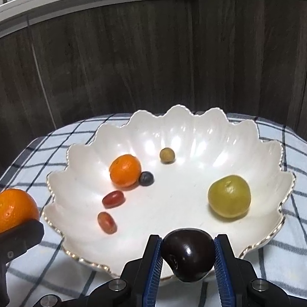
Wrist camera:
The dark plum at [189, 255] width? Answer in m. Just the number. 0.025
